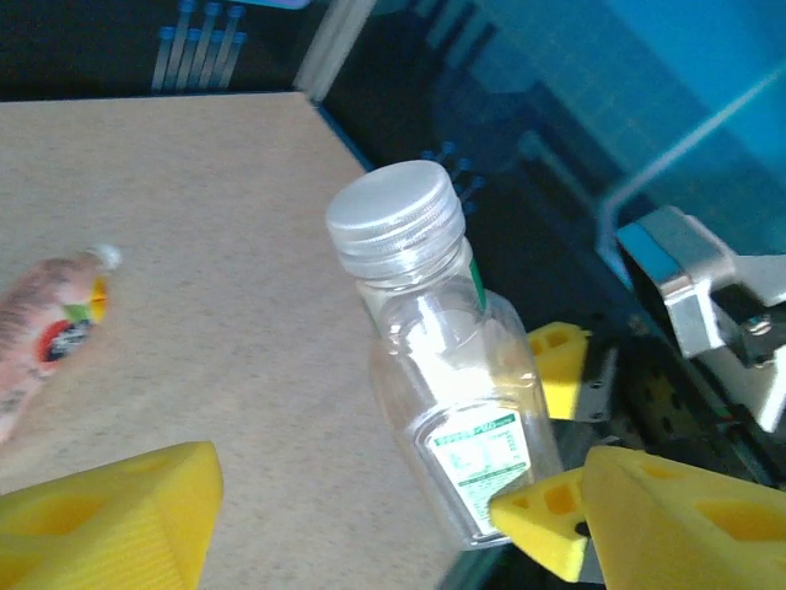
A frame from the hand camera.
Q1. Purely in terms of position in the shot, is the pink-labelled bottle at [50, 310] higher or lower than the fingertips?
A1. higher

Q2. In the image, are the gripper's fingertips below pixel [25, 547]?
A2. no

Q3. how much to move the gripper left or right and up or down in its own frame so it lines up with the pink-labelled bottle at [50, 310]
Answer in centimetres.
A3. left: 28.0; down: 11.1

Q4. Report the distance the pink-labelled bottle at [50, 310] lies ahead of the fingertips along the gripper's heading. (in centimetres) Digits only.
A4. 25.9

